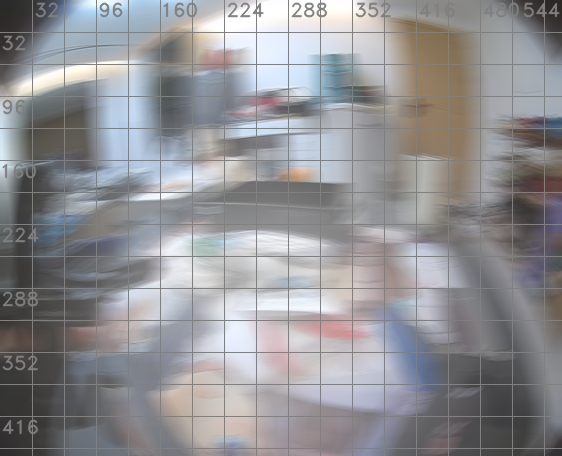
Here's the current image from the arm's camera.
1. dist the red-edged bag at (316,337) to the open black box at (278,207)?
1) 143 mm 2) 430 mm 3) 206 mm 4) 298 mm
1) 143 mm
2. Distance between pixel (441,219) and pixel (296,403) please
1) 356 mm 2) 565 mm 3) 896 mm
1) 356 mm
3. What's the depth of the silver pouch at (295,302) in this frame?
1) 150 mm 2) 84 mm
1) 150 mm
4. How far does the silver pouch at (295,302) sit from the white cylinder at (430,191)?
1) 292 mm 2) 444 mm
1) 292 mm
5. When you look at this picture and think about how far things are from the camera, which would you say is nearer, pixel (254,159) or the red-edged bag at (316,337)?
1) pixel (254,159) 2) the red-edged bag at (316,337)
2) the red-edged bag at (316,337)
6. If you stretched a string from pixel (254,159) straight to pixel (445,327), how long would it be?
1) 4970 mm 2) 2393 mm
2) 2393 mm
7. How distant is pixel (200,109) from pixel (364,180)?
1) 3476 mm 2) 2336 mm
2) 2336 mm
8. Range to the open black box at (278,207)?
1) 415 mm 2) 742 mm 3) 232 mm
3) 232 mm
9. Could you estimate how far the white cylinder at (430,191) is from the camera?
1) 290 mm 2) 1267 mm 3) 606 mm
1) 290 mm
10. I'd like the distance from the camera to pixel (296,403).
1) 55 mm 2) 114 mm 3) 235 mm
2) 114 mm
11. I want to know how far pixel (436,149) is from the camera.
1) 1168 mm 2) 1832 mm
2) 1832 mm
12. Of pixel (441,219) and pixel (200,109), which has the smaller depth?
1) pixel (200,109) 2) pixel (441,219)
2) pixel (441,219)
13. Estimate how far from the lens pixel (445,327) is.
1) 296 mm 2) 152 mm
2) 152 mm
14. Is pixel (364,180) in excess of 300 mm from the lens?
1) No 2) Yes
2) Yes
